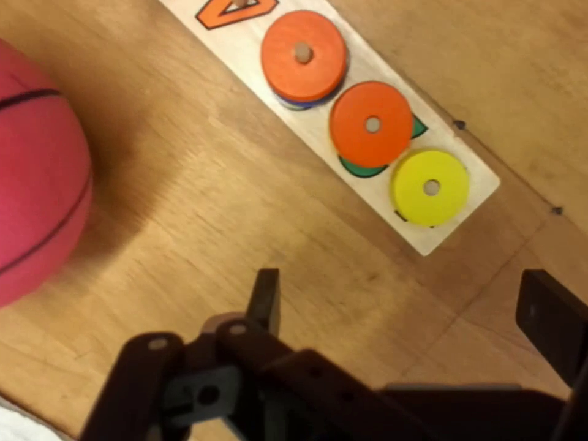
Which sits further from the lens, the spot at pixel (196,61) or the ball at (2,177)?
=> That's the spot at pixel (196,61).
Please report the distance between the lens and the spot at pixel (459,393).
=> Approximately 3.7 inches.
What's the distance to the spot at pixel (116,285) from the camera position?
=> I'd estimate 9.8 inches.
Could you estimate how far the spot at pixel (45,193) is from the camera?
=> 6.7 inches from the camera.
